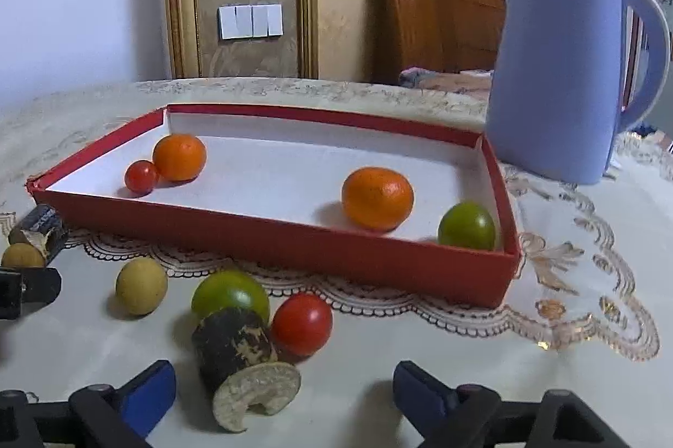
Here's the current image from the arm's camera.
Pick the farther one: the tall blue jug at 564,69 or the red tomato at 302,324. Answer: The tall blue jug is farther.
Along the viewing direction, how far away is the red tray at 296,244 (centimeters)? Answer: Depth: 20.7 cm.
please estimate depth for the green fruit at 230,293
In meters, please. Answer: Looks like 0.172 m.
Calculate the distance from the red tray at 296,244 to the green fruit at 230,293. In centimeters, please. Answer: It's about 5.1 cm.
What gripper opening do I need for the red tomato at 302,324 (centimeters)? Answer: 2.5 cm or so.
